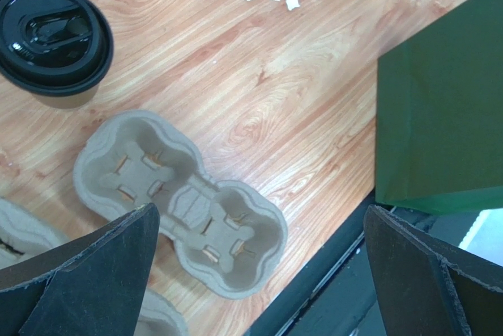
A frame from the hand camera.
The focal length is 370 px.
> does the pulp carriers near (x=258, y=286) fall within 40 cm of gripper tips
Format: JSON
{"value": true}
